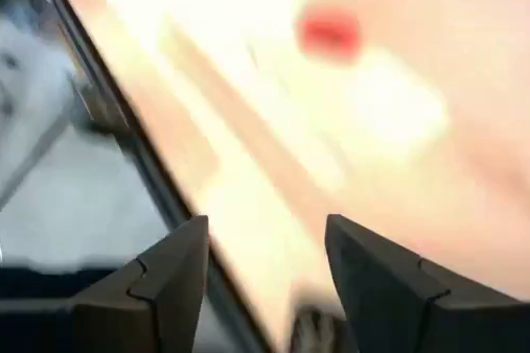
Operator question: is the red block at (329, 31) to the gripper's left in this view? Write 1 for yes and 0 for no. 0
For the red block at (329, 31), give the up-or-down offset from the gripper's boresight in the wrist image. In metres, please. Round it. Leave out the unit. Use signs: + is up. +0.06
